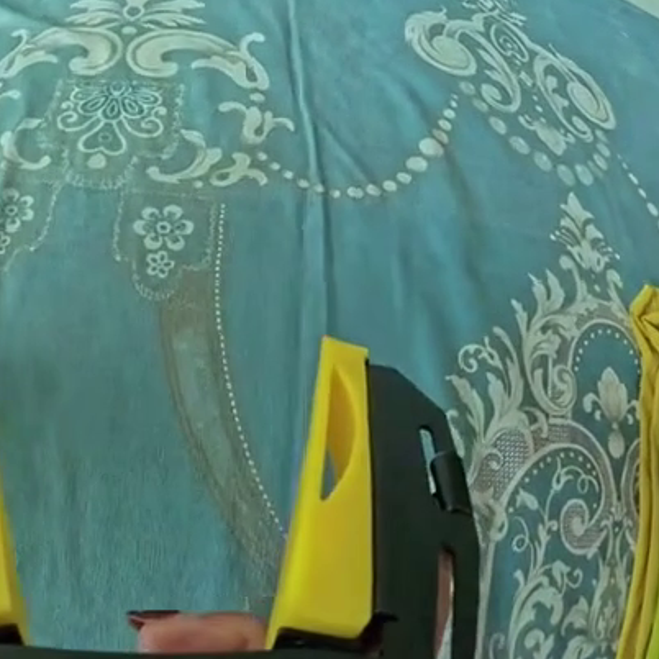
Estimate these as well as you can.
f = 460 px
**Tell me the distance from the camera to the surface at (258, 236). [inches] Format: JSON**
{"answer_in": 12.0}

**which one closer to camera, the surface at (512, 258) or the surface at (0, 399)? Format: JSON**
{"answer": "surface at (0, 399)"}

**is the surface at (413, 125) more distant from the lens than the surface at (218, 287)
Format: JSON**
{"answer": true}

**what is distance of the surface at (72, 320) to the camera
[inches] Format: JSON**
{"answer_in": 10.0}

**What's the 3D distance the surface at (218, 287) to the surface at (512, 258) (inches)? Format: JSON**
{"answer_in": 8.6}

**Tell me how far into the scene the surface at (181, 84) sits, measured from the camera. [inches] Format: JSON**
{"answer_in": 13.4}

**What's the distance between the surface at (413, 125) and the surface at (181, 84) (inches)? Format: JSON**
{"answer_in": 7.7}

